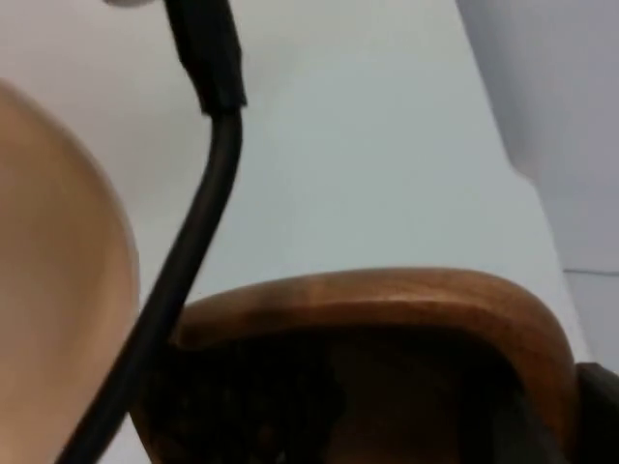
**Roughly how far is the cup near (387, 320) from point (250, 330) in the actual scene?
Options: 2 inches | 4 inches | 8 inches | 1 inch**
1 inch

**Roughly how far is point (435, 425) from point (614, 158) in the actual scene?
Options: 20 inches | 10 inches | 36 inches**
20 inches

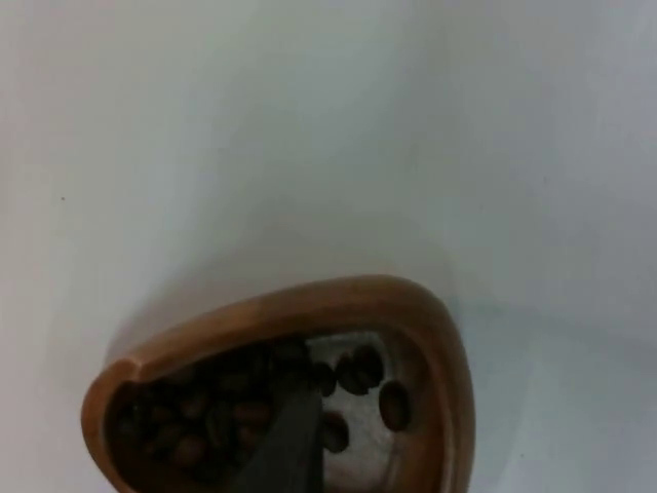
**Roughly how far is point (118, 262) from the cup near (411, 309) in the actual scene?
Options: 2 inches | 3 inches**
3 inches

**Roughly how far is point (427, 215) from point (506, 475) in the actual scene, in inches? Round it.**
3 inches.

